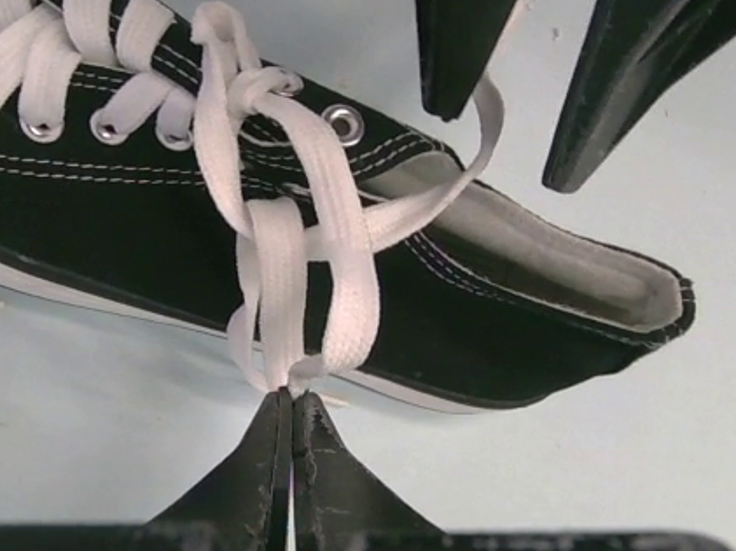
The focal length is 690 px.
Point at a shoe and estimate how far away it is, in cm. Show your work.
Position in the image: (62, 140)
Endpoints: (137, 316), (244, 29)
Span in the image = sqrt((244 - 137)^2 + (316 - 29)^2) = 306 px
Physical span: about 7.8 cm
Distance from the camera = focal length * physical span / span in the image = 690 * 7.8 / 306 = 17.6 cm
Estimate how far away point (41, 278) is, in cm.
17.7
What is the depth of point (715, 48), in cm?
13.8
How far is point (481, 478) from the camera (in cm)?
22.8
